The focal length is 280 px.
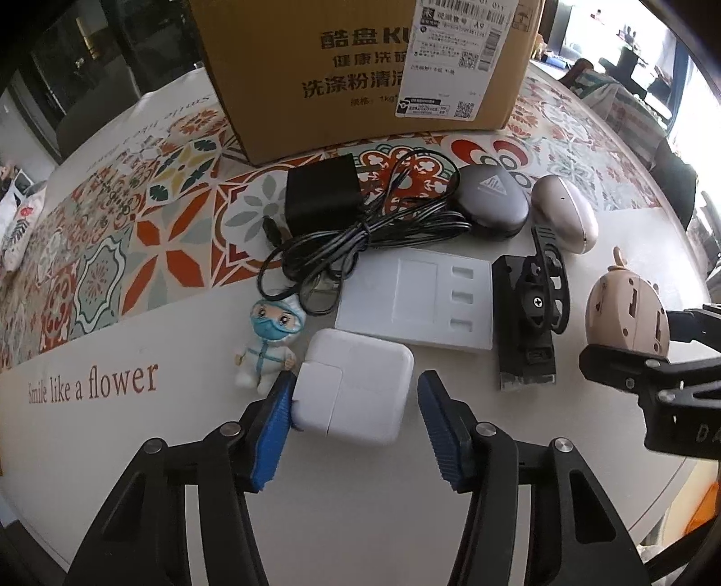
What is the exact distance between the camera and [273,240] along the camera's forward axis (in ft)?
0.530

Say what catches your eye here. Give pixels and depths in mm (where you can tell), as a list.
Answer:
- white table [130, 448]
- dark grey case [491, 203]: 134 mm
- black charger block [320, 198]: 134 mm
- black mount [527, 316]: 111 mm
- cardboard box [342, 67]: 124 mm
- flat white plate [418, 301]: 128 mm

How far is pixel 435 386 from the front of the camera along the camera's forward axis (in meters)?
0.100

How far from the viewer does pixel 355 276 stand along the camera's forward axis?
0.132 metres

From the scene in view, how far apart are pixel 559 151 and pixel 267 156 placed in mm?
279

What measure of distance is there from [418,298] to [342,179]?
2.98 inches

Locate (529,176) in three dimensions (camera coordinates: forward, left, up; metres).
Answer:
(0.178, -0.142, 0.107)

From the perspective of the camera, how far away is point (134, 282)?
160mm

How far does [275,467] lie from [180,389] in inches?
3.77

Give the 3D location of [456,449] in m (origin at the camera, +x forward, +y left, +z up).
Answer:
(0.068, -0.028, -0.041)

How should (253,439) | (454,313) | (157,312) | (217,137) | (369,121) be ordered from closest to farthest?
(253,439)
(454,313)
(157,312)
(369,121)
(217,137)

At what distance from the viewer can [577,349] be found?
12.8cm

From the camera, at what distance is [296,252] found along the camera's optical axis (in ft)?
0.434

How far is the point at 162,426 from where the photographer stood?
124 mm

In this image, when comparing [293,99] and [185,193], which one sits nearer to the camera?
[293,99]

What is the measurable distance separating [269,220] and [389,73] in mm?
129

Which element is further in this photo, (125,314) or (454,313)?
(125,314)

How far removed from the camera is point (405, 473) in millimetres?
114
